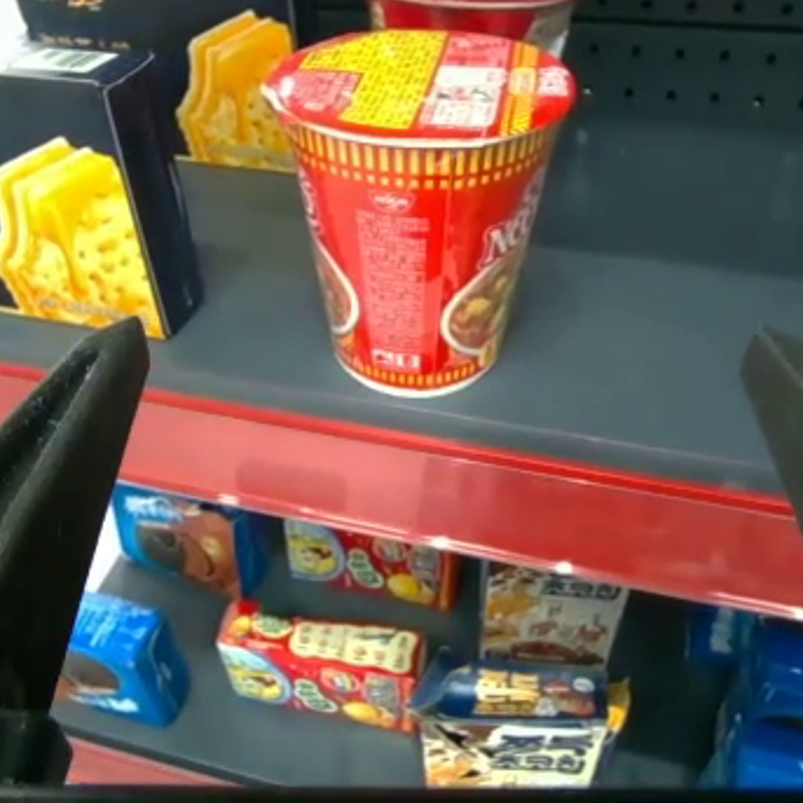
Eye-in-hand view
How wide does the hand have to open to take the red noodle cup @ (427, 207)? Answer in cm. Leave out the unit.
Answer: 7.5
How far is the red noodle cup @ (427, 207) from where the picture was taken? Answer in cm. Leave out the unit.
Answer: 22.2
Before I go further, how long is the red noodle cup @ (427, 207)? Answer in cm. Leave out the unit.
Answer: 11.8
